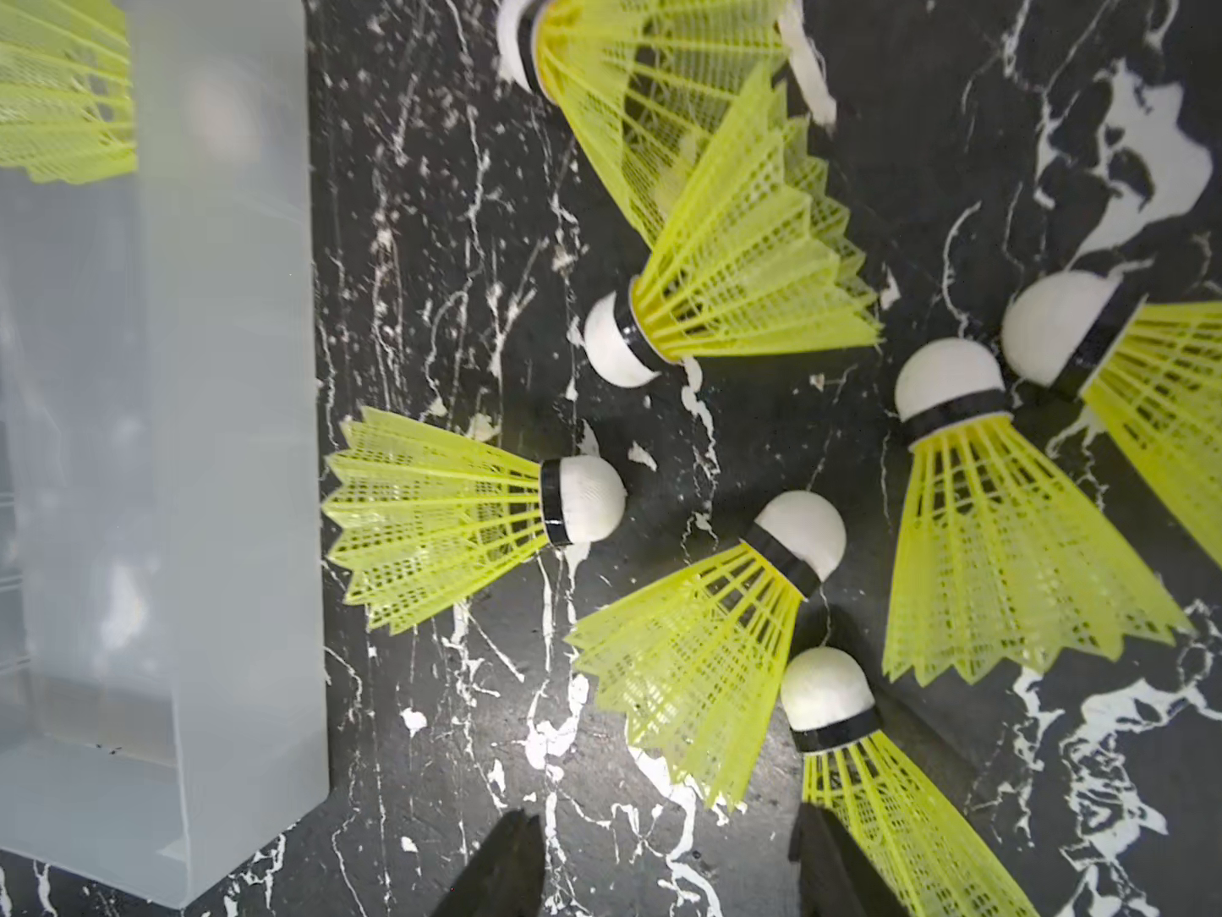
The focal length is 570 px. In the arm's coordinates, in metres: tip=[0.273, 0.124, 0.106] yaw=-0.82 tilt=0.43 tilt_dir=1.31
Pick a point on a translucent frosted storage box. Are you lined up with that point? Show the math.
Translucent frosted storage box: at (104, 695)
Going straight down, the gripper lands at: (731, 681)
Error right in the image ≈ -0.294 m
Error up in the image ≈ -0.046 m
Image right, in the arm's axes = (cos(yaw), sin(yaw)) = (cos(-0.82), sin(-0.82)) = (0.682, -0.731)
Image up, in the arm's axes = (-sin(yaw), cos(yaw)) = (0.731, 0.682)
Move = error right × image right + error up × image up = -0.294 × (0.682, -0.731) + (-0.046) × (0.731, 0.682) = (-0.234, 0.184) m
New position = tip + move = (0.273, 0.124) + (-0.234, 0.184) = (0.039, 0.308) m
Length of the move = √((-0.234)² + 0.184²) = 0.298 m
Lined up (within 0.02 m)? 0.298 ≥ 0.02, so no
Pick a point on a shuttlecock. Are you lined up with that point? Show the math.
Shuttlecock: at (448, 509)
Going straight down, the gripper lands at: (731, 681)
Error right in the image ≈ -0.080 m
Error up in the image ≈ 0.045 m
Image right, in the arm's axes = (cos(yaw), sin(yaw)) = (cos(-0.82), sin(-0.82)) = (0.682, -0.731)
Image up, in the arm's axes = (-sin(yaw), cos(yaw)) = (0.731, 0.682)
Move = error right × image right + error up × image up = -0.080 × (0.682, -0.731) + 0.045 × (0.731, 0.682) = (-0.022, 0.089) m
New position = tip + move = (0.273, 0.124) + (-0.022, 0.089) = (0.251, 0.213) m
Length of the move = √((-0.022)² + 0.089²) = 0.092 m
Lined up (within 0.02 m)? 0.092 ≥ 0.02, so no
